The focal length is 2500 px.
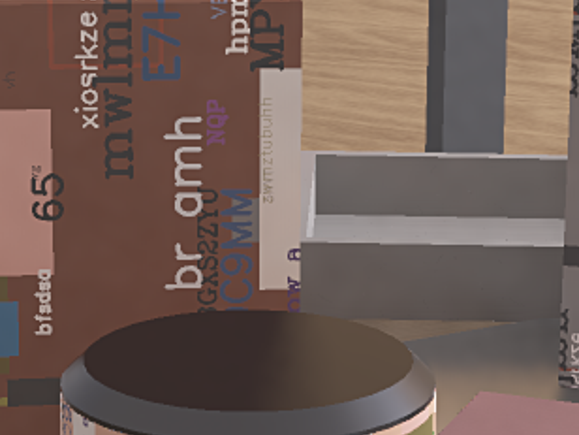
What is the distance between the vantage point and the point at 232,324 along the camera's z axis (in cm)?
46.0

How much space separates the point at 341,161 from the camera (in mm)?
999

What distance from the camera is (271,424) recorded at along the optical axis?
0.412 metres

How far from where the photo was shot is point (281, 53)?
496 mm

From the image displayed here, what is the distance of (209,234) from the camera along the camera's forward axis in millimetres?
503

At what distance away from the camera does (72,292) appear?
502 mm

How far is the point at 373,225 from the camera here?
0.990m
